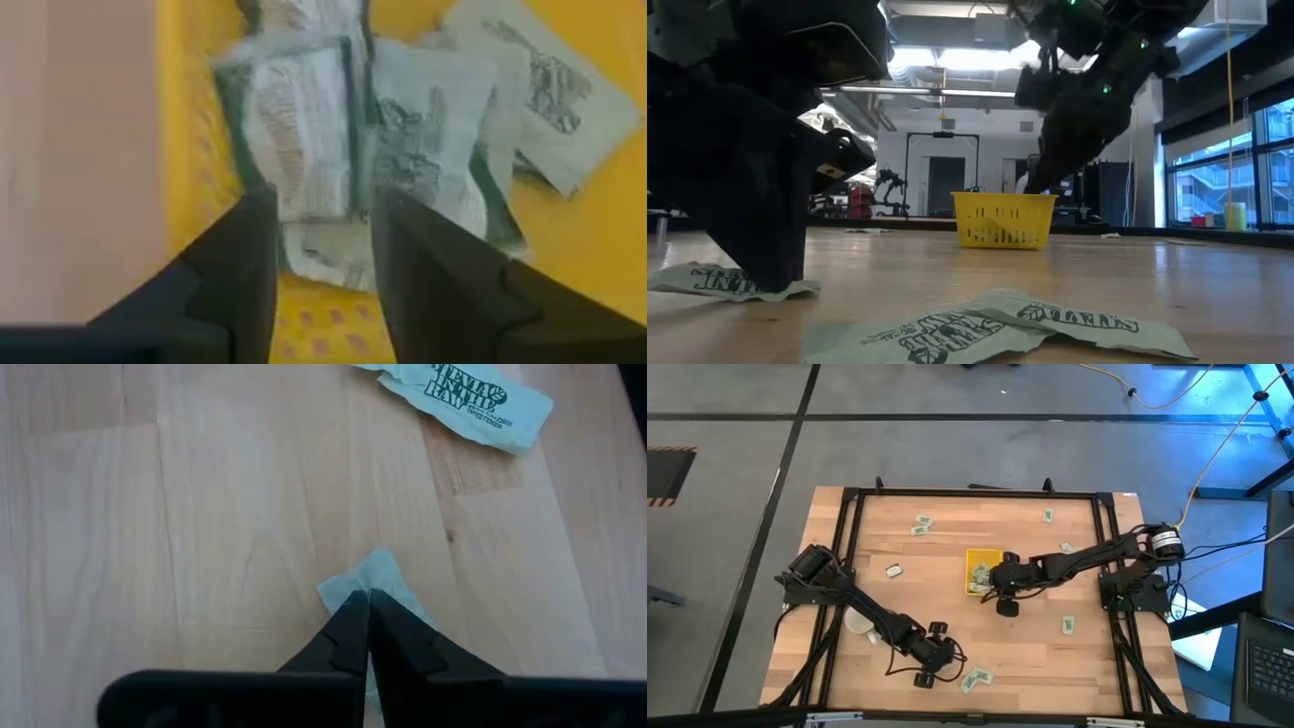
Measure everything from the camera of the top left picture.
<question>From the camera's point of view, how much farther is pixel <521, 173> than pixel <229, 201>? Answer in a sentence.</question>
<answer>From the viewpoint, pixel <521, 173> is farther than pixel <229, 201> by approximately 32 mm.</answer>
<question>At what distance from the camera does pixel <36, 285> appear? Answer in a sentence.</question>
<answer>The depth of pixel <36, 285> is 148 mm.</answer>
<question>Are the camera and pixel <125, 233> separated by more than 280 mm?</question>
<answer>No</answer>
